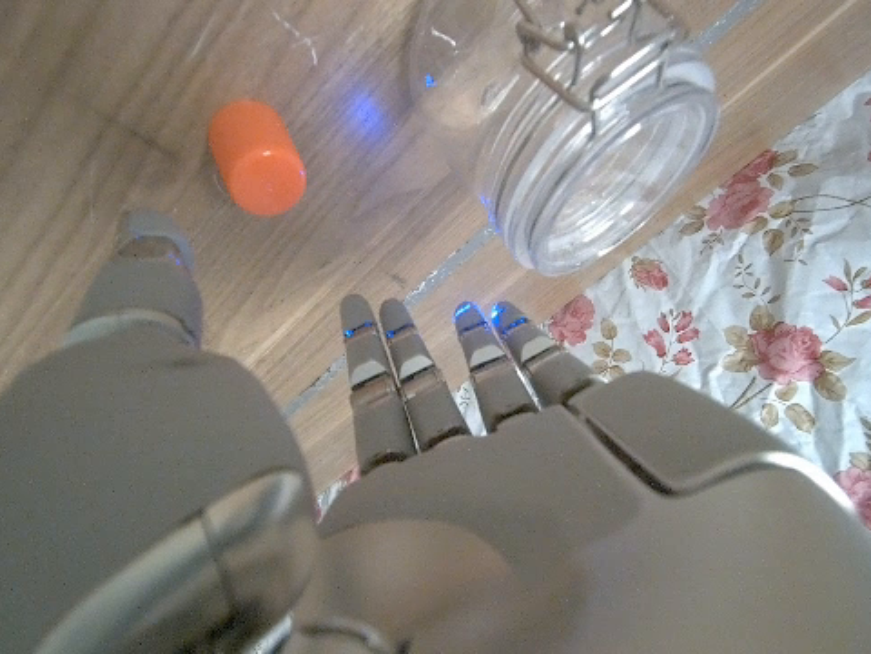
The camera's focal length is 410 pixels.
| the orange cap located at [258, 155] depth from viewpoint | 0.131 metres |
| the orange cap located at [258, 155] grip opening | 0.025 metres |
